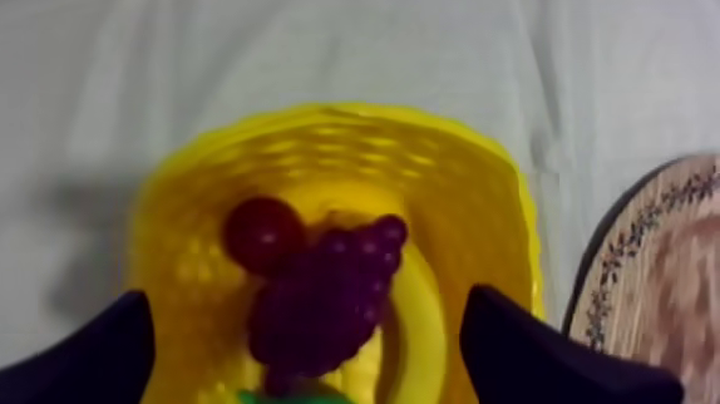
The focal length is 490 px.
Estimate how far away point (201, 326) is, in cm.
27.7
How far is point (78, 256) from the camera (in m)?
0.35
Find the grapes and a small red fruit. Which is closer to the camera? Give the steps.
Grapes: at (322, 304), depth ~ 25.8 cm
Small red fruit: at (264, 233), depth ~ 28.9 cm
Comparison: 25.8 < 28.9
Closer to the camera: grapes
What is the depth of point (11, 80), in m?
0.39
